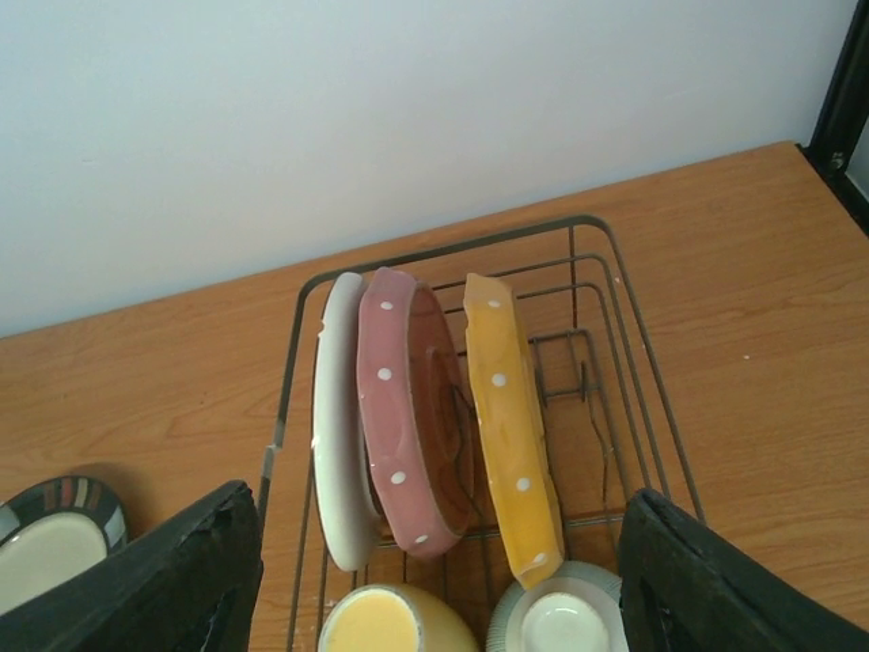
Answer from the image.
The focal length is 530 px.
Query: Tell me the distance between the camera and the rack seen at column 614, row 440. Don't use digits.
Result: sixteen inches
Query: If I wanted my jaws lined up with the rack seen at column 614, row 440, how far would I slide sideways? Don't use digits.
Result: five inches right
